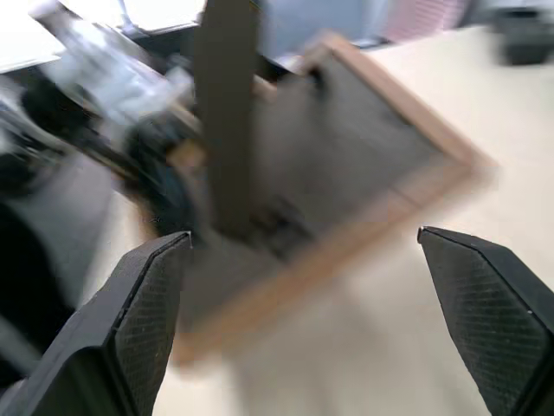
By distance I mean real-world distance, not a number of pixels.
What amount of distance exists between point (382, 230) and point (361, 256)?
0.01 meters

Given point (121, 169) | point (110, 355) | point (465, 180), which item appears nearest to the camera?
point (110, 355)

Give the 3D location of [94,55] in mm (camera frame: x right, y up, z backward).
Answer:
(-124, 106, -236)

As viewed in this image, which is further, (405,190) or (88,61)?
(88,61)

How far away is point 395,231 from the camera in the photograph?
142 millimetres

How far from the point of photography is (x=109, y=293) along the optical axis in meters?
0.07

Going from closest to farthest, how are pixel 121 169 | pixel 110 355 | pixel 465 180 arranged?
1. pixel 110 355
2. pixel 465 180
3. pixel 121 169

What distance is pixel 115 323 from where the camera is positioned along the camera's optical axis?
0.06 m

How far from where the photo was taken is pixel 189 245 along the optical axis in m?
0.11

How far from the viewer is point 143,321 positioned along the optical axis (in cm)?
6.7

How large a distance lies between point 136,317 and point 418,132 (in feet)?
0.46

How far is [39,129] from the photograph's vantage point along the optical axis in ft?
0.95

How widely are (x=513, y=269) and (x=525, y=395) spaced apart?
0.92 inches

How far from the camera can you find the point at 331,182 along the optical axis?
0.16 m

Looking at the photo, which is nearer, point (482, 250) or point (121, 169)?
point (482, 250)

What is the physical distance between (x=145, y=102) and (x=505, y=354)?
0.22m

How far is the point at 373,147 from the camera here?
16.1 centimetres

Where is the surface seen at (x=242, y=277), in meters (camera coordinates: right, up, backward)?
(-0.014, -0.033, -0.162)

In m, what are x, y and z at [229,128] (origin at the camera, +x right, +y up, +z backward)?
(-0.017, 0.032, -0.140)

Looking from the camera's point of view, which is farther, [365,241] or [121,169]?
[121,169]

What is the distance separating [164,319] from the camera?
0.08 m

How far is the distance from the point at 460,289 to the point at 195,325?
11.8 centimetres
